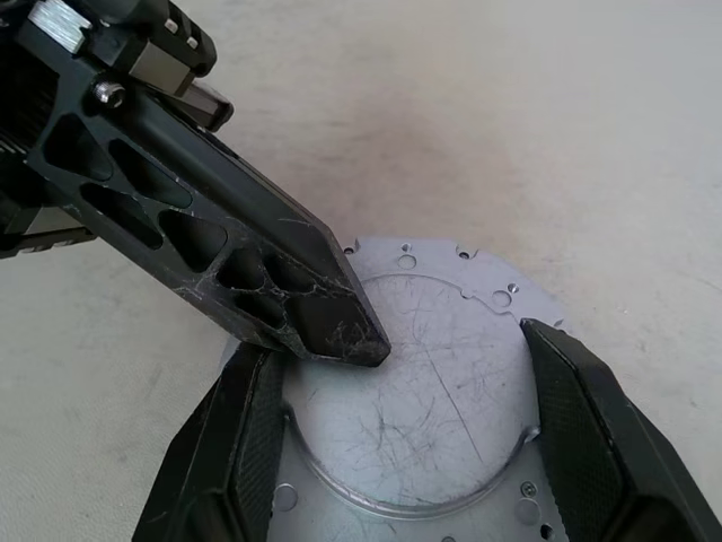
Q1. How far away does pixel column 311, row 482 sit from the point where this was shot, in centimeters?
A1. Around 8.8 cm

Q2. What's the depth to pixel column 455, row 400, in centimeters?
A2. Around 9.3 cm

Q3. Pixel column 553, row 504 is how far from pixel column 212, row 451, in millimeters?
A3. Around 64 mm

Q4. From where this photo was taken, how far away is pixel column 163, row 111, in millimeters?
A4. Around 78 mm

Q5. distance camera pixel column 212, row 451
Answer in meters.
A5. Around 0.066 m

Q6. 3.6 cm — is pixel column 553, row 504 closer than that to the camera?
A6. Nope

